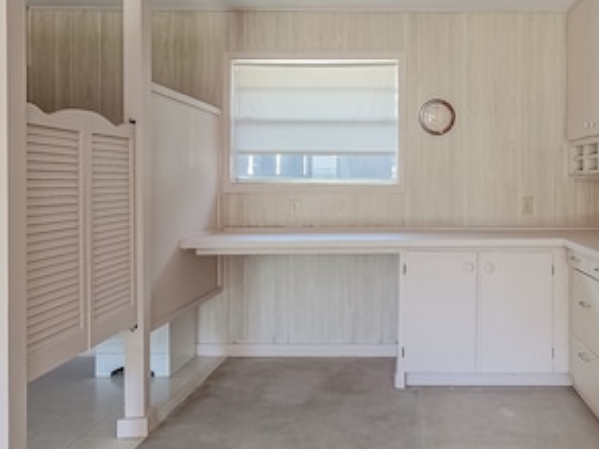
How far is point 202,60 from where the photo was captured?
403 centimetres

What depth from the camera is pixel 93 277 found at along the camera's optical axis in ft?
8.37

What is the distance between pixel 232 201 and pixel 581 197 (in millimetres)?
2521

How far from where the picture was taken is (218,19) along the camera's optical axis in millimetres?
3969

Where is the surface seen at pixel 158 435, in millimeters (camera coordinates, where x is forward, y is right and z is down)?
(2969, -649, 1027)

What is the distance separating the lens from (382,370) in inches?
144

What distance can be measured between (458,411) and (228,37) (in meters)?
2.92

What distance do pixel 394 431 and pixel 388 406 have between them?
30 cm

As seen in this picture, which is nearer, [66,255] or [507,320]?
[66,255]

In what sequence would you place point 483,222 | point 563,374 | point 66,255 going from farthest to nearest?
point 483,222, point 563,374, point 66,255

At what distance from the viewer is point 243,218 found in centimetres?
408

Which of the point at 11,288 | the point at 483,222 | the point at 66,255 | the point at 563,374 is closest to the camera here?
the point at 11,288

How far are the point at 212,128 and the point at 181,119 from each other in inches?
20.3

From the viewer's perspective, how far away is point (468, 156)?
3716 millimetres

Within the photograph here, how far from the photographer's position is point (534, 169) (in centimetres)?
363

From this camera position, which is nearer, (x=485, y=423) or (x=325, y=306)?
(x=485, y=423)

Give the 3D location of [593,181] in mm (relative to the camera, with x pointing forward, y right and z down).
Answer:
(3550, 2118, -306)

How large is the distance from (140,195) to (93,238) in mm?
397

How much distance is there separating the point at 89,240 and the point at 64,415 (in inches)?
51.1

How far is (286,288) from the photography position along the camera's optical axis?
405cm

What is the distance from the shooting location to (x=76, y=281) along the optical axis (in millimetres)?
2442

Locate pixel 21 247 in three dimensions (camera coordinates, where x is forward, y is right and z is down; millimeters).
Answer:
(2042, -894, 61)

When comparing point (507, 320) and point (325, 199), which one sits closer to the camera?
point (507, 320)
